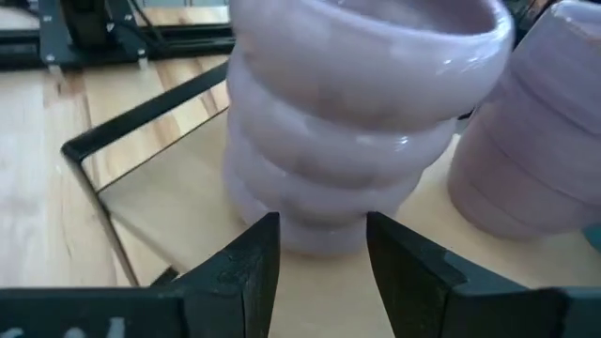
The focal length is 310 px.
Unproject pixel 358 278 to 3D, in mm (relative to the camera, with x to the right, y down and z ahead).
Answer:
(29, 51, 145)

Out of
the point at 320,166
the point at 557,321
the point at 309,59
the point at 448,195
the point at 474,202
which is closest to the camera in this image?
the point at 557,321

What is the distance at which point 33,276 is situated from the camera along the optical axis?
0.25 metres

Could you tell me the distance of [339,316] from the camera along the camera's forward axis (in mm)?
131

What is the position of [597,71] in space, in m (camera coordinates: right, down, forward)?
(0.107, -0.036, 0.108)

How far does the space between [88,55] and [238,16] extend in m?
0.44

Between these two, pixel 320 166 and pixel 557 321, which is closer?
pixel 557 321

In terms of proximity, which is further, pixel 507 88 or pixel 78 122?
pixel 78 122

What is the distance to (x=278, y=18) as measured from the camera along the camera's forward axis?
74mm

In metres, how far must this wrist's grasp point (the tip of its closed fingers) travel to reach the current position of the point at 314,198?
0.01

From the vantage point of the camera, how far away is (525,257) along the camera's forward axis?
0.17 m

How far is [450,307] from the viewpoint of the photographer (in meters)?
0.06

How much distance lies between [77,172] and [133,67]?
0.39 m

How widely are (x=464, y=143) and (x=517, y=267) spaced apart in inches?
2.94

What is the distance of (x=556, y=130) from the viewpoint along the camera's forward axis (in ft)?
0.40

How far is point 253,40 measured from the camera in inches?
3.22

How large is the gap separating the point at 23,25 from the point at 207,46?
263 mm

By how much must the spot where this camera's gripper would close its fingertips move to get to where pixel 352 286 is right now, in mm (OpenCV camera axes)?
(15, 35, 32)

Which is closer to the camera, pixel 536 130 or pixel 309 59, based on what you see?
pixel 309 59

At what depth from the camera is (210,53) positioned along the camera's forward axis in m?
0.51

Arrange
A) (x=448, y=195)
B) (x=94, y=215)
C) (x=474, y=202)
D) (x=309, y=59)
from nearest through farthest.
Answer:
(x=309, y=59)
(x=474, y=202)
(x=448, y=195)
(x=94, y=215)

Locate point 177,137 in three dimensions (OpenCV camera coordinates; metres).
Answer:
(-0.151, -0.042, 0.378)

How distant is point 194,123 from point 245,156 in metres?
0.31

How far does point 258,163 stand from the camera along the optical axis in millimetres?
110

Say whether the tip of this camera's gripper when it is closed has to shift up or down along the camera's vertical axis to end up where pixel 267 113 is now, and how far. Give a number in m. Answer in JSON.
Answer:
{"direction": "up", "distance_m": 0.036}

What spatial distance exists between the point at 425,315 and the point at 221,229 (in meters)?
0.10

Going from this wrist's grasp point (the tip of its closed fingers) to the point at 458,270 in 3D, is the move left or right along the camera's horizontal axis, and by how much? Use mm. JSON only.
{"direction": "right", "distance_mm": 23}
